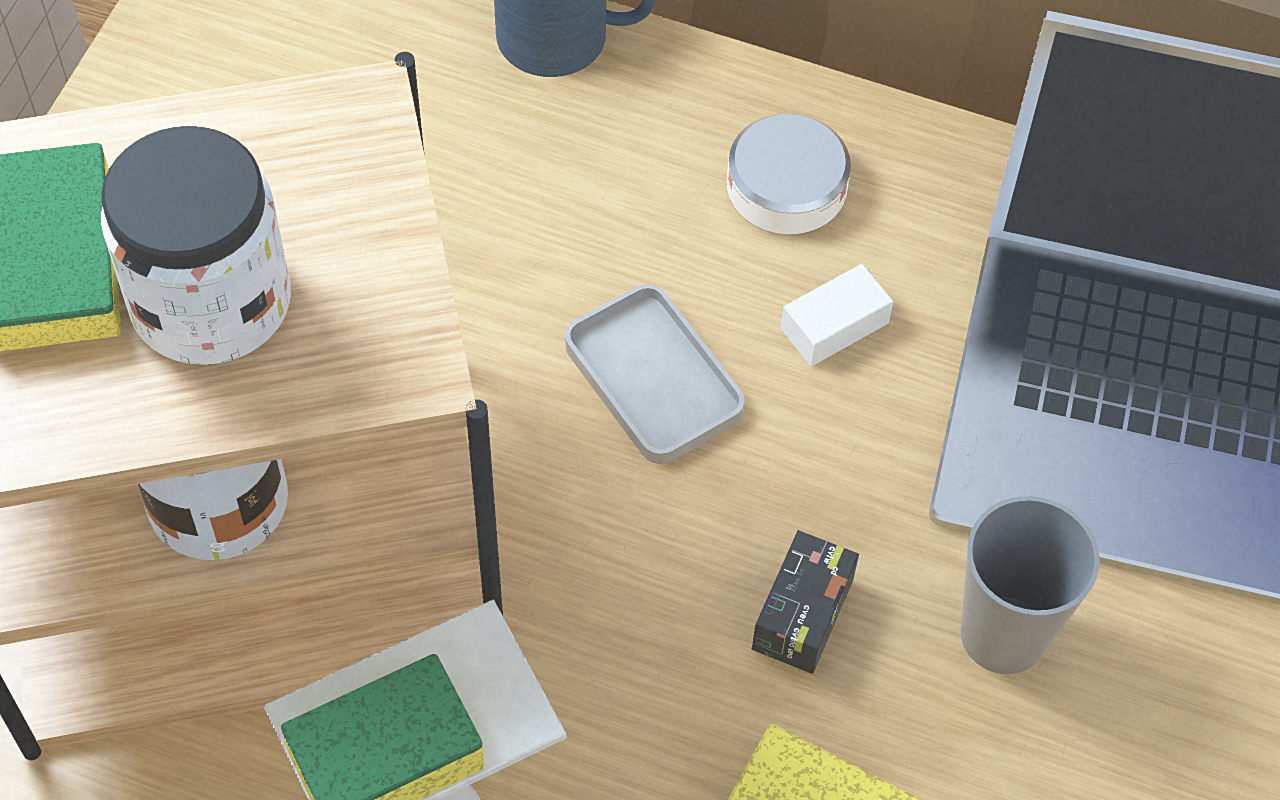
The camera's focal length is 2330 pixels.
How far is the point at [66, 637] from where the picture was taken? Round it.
about 1.4 m
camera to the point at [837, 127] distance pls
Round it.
about 1.7 m
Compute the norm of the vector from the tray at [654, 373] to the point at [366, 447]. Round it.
about 0.3 m
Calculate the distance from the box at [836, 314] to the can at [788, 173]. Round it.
about 0.1 m
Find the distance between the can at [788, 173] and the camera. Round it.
about 1.6 m
